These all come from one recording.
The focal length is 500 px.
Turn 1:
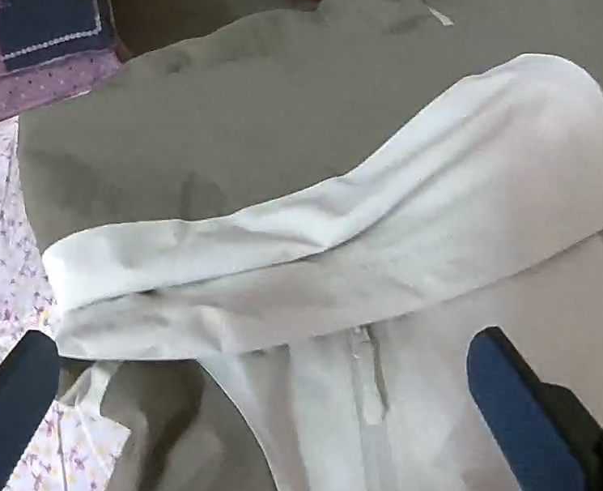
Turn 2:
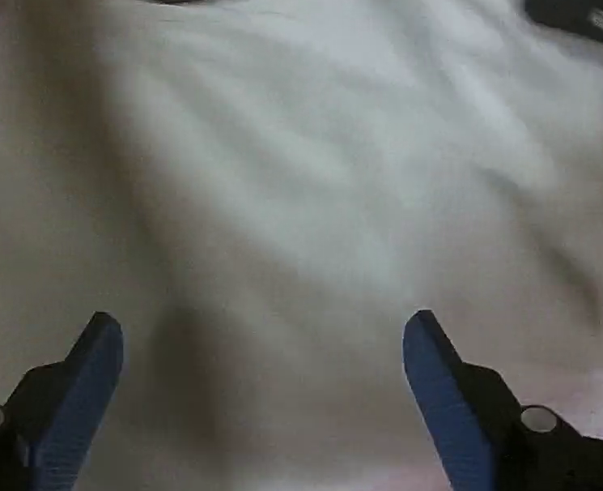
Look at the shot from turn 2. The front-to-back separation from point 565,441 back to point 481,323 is 15.2cm.
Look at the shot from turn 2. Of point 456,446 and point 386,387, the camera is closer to point 456,446.
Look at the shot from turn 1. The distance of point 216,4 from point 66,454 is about 197.3cm.
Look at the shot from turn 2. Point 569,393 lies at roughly 21.7cm from the camera.
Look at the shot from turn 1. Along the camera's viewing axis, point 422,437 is 17.2cm out.
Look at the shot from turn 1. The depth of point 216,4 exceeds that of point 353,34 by 153.8cm.
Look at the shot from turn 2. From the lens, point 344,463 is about 18.1cm away.
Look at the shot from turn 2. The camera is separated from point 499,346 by 22.3cm.
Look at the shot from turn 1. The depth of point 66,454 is 18.1cm.
